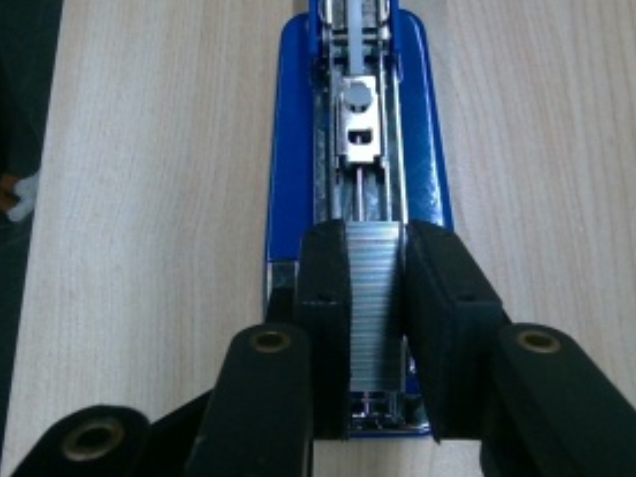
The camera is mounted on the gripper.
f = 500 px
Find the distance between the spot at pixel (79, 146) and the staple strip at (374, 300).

About 4.9in.

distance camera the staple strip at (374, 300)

Roughly 3.9in.

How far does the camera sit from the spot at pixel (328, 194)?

I'd say 5.3in.

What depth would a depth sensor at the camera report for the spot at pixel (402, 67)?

The camera is 6.1in from the spot at pixel (402, 67).

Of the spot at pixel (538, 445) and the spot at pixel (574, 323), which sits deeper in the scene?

The spot at pixel (574, 323).

